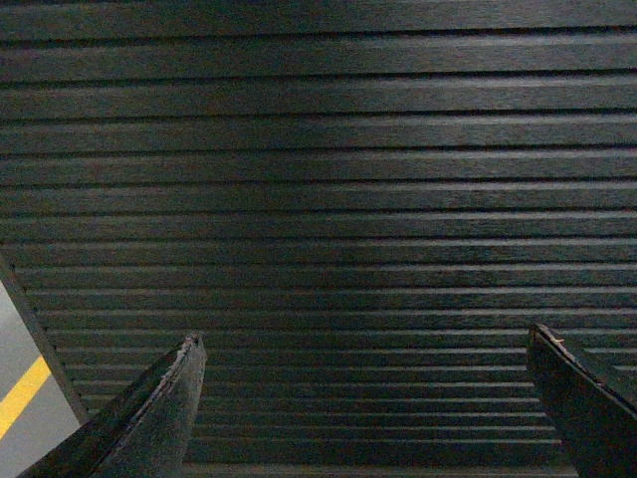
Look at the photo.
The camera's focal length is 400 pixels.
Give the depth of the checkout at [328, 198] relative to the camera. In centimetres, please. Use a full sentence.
The camera sees the checkout at [328, 198] at a depth of 28.8 cm.
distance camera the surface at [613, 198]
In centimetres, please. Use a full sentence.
From the viewpoint of this photo, the surface at [613, 198] is 27.9 cm away.
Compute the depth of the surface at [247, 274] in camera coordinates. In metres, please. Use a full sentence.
In camera coordinates, the surface at [247, 274] has a depth of 0.324 m.
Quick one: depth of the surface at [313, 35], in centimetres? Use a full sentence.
The range from the camera to the surface at [313, 35] is 23.6 cm.
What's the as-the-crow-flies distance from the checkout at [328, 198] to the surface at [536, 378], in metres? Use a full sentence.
The distance separating the checkout at [328, 198] and the surface at [536, 378] is roughly 0.211 m.
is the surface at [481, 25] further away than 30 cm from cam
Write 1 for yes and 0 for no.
0
